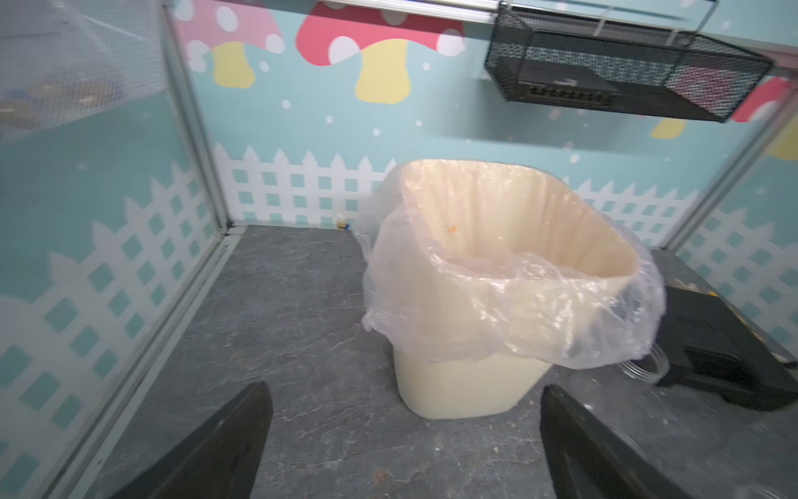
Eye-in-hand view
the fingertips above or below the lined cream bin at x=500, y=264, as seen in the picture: below
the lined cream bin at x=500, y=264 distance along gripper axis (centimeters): 12
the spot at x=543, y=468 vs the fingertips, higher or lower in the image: lower
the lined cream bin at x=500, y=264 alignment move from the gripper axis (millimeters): 75 to the right, 23 down
